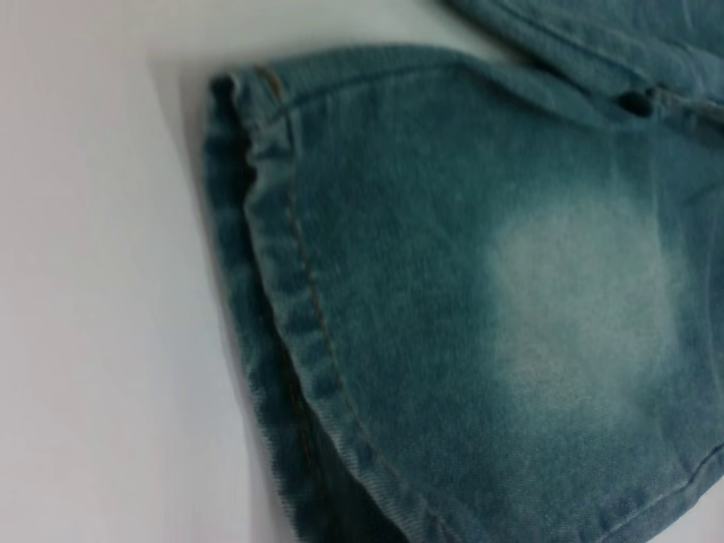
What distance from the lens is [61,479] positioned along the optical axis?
136 millimetres

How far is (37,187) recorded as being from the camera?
0.138m

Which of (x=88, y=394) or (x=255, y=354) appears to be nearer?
(x=88, y=394)

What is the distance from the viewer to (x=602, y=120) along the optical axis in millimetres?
287

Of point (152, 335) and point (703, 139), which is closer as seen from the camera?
point (152, 335)

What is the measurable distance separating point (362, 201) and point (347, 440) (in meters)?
0.067

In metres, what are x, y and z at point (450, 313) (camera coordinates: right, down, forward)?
(0.032, 0.012, 0.226)

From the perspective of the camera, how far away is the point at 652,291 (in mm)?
336

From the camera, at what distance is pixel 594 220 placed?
304 mm

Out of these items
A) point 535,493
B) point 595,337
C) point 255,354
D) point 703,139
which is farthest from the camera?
point 703,139

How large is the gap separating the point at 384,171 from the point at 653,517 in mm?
216

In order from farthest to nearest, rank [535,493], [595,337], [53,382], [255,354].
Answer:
[595,337] → [535,493] → [255,354] → [53,382]

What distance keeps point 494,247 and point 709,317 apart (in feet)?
0.655

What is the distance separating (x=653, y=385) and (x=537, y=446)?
10.5cm

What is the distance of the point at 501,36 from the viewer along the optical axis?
0.254 m

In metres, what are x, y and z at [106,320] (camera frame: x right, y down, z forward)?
(-0.052, 0.009, 0.145)

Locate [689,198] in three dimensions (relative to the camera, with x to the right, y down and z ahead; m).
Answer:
(0.182, -0.042, 0.377)

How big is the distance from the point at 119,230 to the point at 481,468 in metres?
0.142

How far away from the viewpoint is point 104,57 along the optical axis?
0.150m

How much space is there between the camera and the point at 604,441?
289 millimetres

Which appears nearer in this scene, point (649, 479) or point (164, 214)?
point (164, 214)

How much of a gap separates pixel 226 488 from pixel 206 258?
0.054 meters

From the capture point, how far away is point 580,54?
273mm
